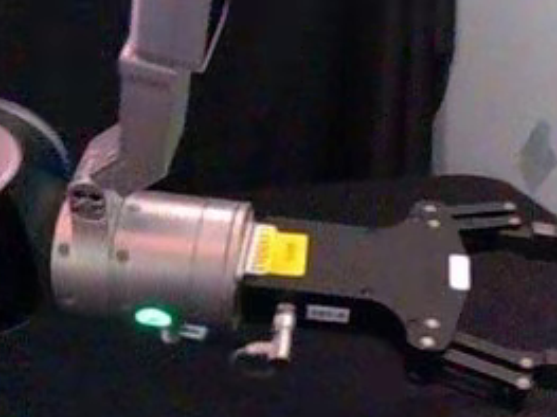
(1) what is distance between the spot at (409, 324) and the spot at (361, 255)
(Unit: mm) Write numbers in words.
Solution: Forty-two millimetres
(2) How far do you reckon the spot at (452, 352) is from the spot at (81, 117), in mm? Write numbers in words.
Solution: Six hundred ninety-three millimetres
(3) How far off is the spot at (68, 9) from whoever took this picture, in mm? Write numbers in words.
Solution: Nine hundred nine millimetres
(4) Can you tell if the spot at (81, 117) is more than 2000 millimetres away from the camera? (yes/no)
Solution: No
(5) Give the depth of the spot at (155, 85) relative to the camera. (Unit: mm) Write numbers in words.
Solution: Two hundred ninety millimetres
(6) In terms of distance from the camera, does the spot at (9, 399) exceed the spot at (361, 255)? (yes/no)
Solution: Yes
(7) From this vantage point, how far off is the spot at (409, 324), in mm? Write numbers in words.
Solution: Three hundred thirty-five millimetres
(8) camera to the spot at (452, 352) distance pls
(Unit: mm) Write numbers in words.
Solution: Three hundred thirty-one millimetres
